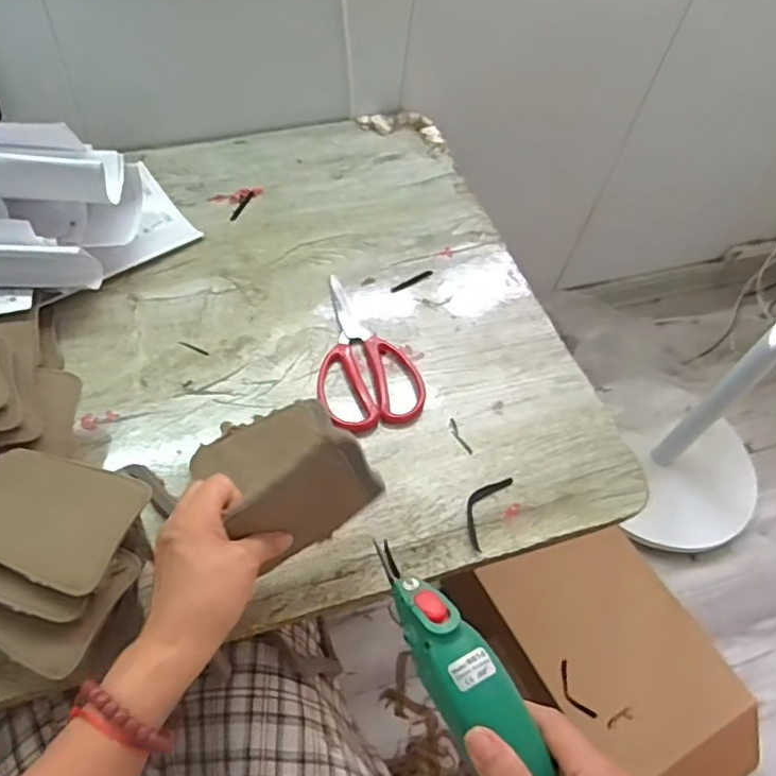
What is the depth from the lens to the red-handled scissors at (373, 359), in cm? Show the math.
Edge pixels: (329, 290), (426, 396)
Real span across the line of sight ≈ 14.0 cm
Apparent span = √((426 − 329)² + (396 − 290)²) = 144 px
Focal length ≈ 620 px
Depth = focal length × real span / apparent span = 620 × 14.0 / 144 = 60.3 cm
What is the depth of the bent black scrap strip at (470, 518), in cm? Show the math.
Edge pixels: (509, 477), (474, 551)
Real span across the line of sight ≈ 6.9 cm
Apparent span = √((509 − 474)² + (551 − 477)²) = 82 px
Depth = focal length × real span / apparent span = 620 × 6.9 / 82 = 52.2 cm
